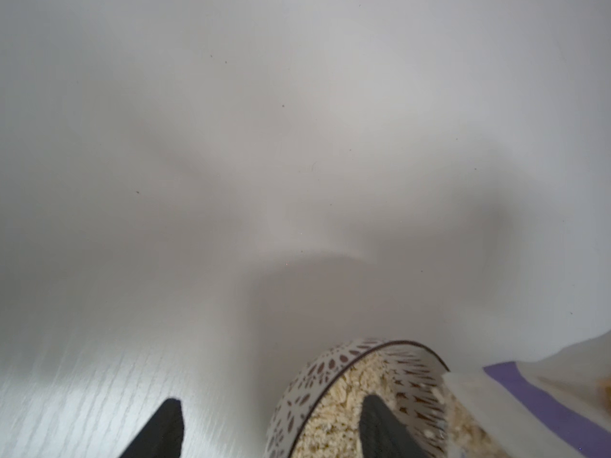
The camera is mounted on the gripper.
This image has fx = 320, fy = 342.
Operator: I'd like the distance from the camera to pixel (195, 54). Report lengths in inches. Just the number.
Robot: 5.8
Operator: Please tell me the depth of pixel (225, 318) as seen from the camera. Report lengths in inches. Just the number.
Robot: 6.4
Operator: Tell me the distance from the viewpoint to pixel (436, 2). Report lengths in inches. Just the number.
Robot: 9.5
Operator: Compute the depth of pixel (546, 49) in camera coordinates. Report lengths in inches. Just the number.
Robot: 13.0
